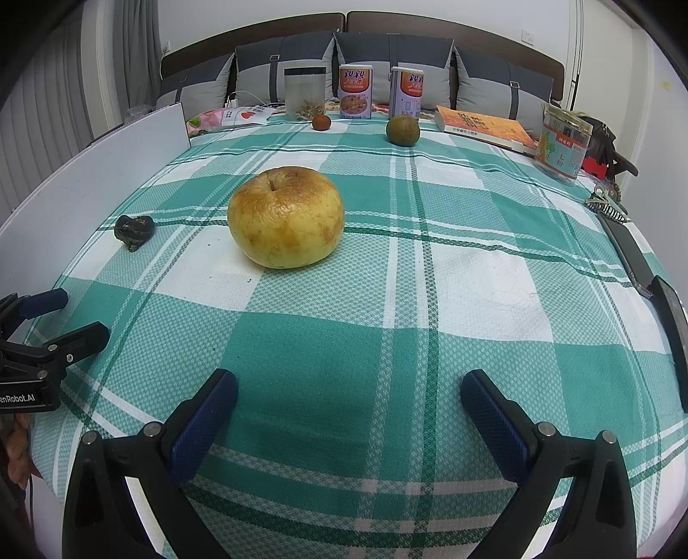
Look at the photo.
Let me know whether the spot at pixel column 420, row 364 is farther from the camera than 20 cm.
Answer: Nope
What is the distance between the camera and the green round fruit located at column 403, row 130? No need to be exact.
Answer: 30 cm
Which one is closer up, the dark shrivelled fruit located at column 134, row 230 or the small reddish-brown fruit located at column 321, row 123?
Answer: The dark shrivelled fruit
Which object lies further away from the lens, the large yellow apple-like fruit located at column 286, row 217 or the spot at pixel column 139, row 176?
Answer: The spot at pixel column 139, row 176
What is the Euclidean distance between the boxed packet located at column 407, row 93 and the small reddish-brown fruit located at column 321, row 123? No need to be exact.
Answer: 19 cm
